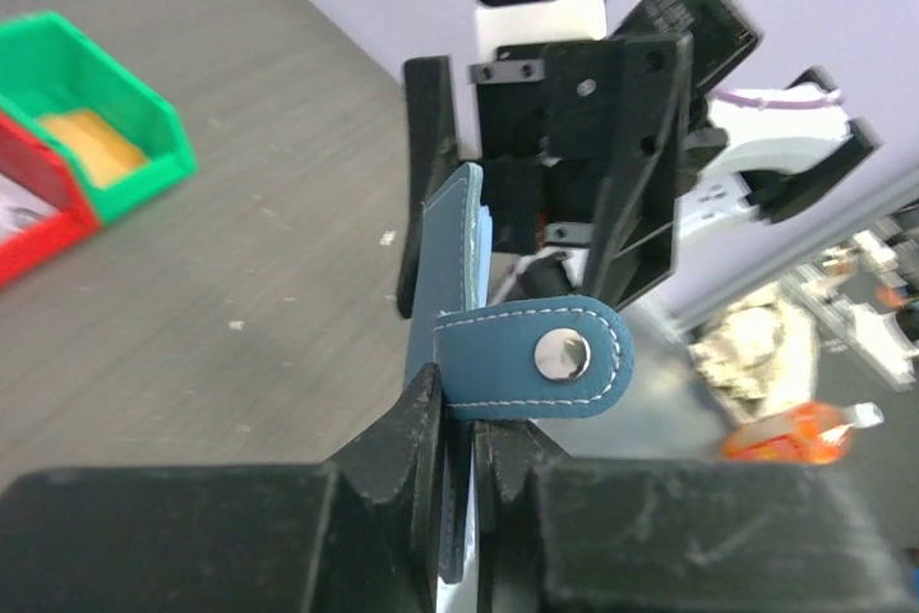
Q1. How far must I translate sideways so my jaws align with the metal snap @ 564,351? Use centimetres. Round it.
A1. Roughly 2 centimetres to the right for the metal snap @ 564,351.

